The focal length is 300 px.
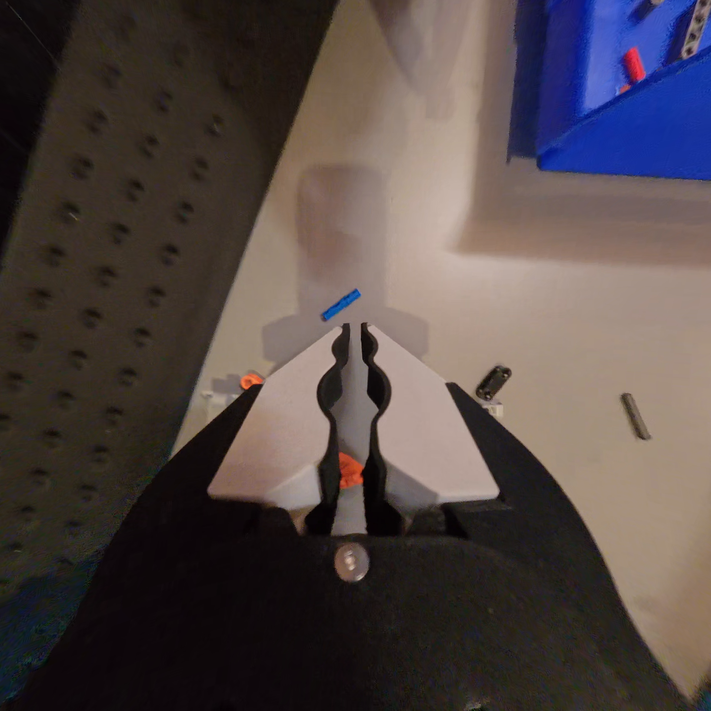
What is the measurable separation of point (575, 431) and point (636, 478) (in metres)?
0.05

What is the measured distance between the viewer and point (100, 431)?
0.15m

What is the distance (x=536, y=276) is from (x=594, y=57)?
92 mm

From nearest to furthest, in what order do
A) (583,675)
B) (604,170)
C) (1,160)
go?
(583,675)
(1,160)
(604,170)

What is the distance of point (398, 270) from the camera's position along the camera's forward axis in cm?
17.0

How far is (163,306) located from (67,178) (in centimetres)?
6.9

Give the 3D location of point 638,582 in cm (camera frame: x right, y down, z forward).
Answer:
(19.0, 15.2, 20.0)

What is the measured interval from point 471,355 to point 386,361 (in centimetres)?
9.3

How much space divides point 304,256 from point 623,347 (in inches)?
7.77

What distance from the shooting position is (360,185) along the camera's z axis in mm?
164

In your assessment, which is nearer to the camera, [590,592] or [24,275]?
[590,592]

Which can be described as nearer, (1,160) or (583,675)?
(583,675)

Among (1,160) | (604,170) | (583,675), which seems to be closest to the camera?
(583,675)

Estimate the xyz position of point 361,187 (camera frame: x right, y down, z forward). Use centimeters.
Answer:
(0.4, -9.3, 16.4)

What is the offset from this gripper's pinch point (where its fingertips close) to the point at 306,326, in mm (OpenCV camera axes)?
(-29, -2, 18)

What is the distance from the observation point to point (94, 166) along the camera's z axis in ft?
0.45

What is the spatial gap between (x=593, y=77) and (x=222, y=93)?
0.511 ft

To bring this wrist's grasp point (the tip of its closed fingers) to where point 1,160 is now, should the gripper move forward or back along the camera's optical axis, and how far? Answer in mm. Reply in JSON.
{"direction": "back", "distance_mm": 22}

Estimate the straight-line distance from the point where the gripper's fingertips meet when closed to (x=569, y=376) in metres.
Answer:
0.14

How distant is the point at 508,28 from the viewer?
159 mm

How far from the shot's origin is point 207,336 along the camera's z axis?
0.531 feet

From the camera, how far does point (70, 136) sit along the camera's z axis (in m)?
0.14

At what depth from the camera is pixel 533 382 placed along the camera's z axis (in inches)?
7.12

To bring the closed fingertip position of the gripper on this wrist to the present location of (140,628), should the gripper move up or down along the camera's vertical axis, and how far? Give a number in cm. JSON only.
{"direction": "down", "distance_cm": 5.3}

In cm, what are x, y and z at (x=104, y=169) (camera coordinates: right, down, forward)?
(-11.6, -8.6, 13.8)

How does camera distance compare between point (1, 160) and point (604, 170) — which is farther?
point (604, 170)

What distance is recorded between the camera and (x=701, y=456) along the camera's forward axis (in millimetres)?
191
